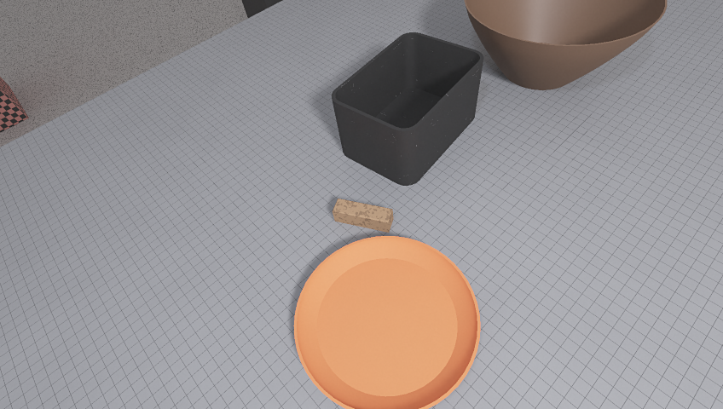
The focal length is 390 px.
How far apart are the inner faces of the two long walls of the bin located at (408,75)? 85 millimeters.
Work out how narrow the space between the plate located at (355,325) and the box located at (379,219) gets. 12 millimeters.
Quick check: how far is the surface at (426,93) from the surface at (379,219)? 188 millimeters.
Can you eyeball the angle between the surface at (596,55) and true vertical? 26 degrees.
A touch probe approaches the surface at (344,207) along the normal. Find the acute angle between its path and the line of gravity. 1 degree.
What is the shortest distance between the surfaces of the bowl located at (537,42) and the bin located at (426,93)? 18 millimeters.
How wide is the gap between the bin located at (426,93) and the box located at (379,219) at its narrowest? 40 millimeters.
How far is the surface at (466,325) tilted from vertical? 51 degrees.
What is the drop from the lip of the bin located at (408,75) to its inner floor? 65 millimeters.
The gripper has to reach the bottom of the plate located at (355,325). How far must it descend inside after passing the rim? 11 millimeters.
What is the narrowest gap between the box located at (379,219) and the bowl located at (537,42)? 187 millimeters.
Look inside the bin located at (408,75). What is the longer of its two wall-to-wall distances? 123 millimeters.
